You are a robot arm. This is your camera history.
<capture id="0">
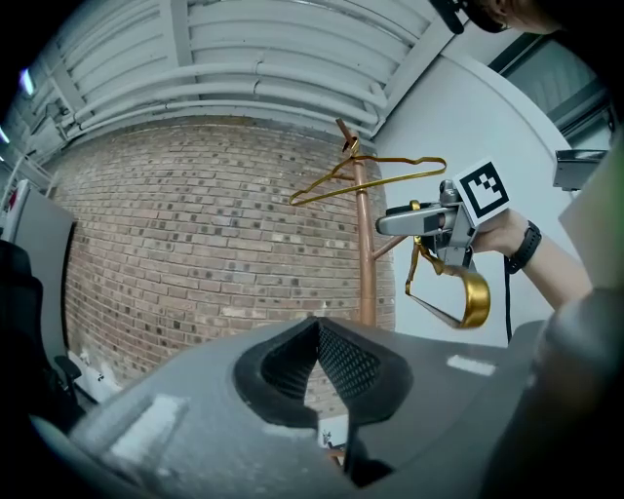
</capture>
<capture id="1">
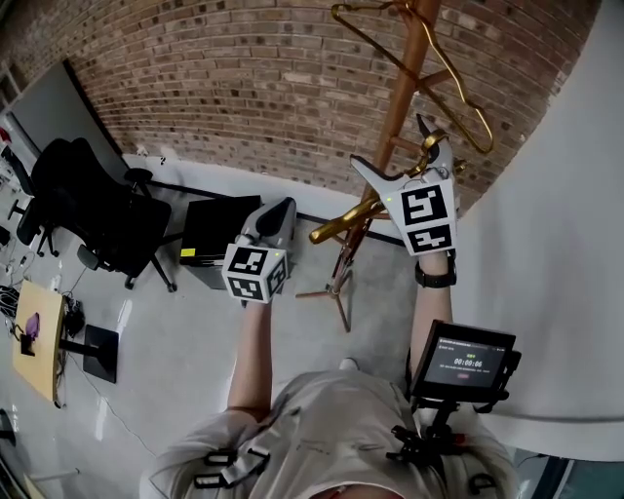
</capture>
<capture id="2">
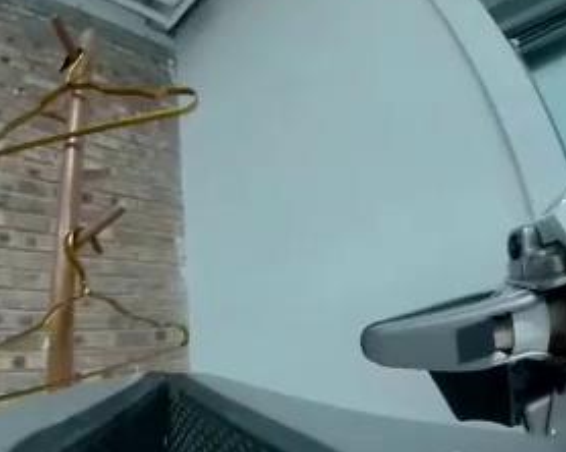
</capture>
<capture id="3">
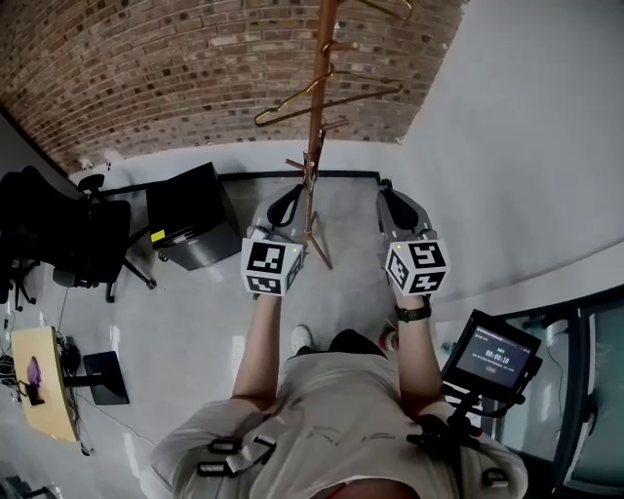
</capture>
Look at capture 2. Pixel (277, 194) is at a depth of 36.0 inches.
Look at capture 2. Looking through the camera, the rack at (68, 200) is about 12.8 inches away.
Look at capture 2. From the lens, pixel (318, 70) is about 34.7 inches away.
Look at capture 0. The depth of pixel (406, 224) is 6.4 inches.
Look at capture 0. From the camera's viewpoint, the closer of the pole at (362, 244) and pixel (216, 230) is the pole at (362, 244).
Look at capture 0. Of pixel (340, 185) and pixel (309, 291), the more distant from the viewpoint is pixel (340, 185).
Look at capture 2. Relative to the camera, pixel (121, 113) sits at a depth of 40.1 inches.
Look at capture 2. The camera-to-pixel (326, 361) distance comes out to 29.5 inches.
